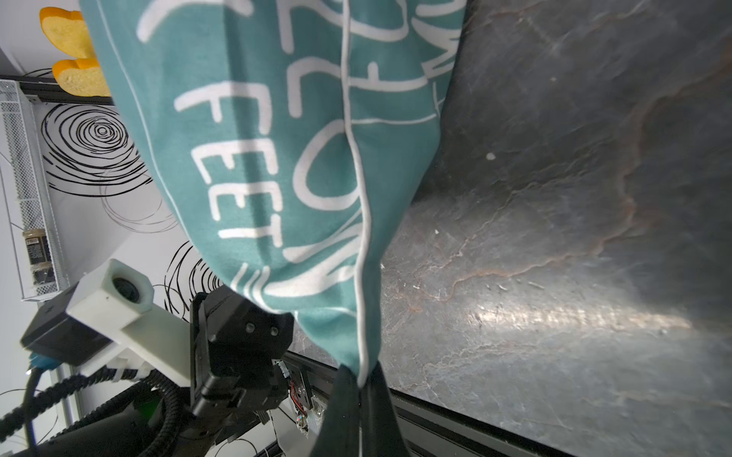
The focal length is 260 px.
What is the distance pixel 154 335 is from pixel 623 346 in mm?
255

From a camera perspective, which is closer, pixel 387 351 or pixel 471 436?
pixel 471 436

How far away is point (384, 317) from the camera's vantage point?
0.237 meters

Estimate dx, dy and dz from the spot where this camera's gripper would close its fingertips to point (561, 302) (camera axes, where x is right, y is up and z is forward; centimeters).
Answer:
(9.8, 1.7, 3.0)

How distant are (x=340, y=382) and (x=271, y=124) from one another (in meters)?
0.078

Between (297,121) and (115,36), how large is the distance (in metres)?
0.066

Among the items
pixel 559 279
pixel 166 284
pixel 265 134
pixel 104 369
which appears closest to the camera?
pixel 265 134

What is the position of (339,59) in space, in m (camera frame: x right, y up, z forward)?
(-0.007, 0.055, 0.090)

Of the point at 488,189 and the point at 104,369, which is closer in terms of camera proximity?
the point at 488,189

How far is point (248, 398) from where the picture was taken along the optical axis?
175 mm

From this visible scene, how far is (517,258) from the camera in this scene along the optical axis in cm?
13.7

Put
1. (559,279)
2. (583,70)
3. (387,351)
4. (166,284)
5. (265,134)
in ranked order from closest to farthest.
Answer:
(265,134)
(583,70)
(559,279)
(387,351)
(166,284)

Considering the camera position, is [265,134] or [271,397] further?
[271,397]

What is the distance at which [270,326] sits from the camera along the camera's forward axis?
19.6cm

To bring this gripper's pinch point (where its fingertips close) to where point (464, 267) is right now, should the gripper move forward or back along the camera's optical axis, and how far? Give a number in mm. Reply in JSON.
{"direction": "forward", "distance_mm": 68}

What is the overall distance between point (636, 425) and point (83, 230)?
979 mm

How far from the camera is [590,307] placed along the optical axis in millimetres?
116

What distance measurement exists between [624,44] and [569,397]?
0.485ft

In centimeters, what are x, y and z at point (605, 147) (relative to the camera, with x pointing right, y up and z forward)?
(9.9, 3.0, 10.3)

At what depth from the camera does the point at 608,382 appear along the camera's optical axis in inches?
4.58

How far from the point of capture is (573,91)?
0.353 ft

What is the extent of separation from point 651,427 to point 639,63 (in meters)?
0.136

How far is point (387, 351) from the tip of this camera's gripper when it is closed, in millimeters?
160

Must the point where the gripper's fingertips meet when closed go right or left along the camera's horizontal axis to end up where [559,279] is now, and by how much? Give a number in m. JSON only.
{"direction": "right", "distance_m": 0.096}

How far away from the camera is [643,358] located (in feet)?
0.347

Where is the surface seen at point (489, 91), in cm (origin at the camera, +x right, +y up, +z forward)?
(6.7, 6.6, 13.2)

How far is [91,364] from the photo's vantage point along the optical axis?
0.152 metres
